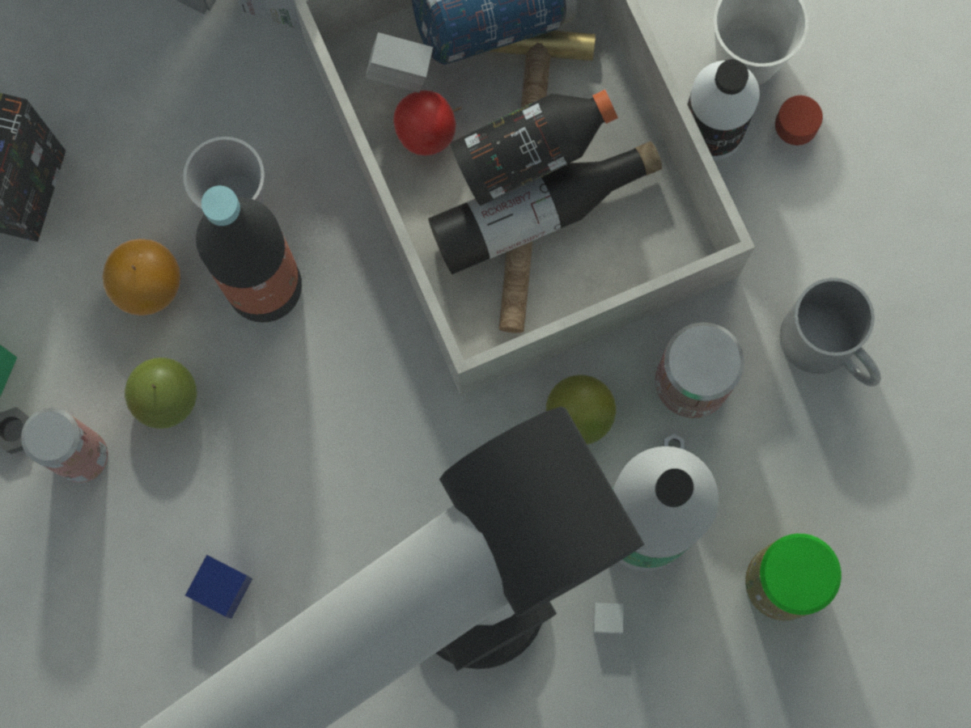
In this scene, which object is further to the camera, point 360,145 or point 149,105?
point 149,105

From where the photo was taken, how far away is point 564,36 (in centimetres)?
186.0

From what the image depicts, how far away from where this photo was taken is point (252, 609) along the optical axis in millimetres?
1784

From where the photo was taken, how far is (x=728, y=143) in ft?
5.953

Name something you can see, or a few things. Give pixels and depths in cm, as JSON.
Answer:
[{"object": "cylinder", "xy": [799, 120], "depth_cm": 184.2}, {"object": "block", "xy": [608, 618], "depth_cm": 175.4}]

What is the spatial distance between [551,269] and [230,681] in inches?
26.77

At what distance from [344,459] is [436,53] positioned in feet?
1.329

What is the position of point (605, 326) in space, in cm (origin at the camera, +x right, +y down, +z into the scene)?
(11.6, -3.6, 179.1)

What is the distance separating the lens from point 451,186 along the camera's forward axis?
1858 mm

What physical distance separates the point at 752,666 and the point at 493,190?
0.516 metres

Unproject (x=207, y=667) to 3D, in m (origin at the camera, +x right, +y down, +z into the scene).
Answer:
(-0.266, 0.290, 1.774)

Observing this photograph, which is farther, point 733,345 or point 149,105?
point 149,105

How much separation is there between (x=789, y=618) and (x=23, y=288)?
0.813 m

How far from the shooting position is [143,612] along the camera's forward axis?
178.5cm

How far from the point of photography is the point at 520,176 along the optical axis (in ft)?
5.751

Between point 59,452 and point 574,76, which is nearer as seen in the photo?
point 59,452

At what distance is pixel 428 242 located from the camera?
1.848m

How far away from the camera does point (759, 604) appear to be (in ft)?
5.727
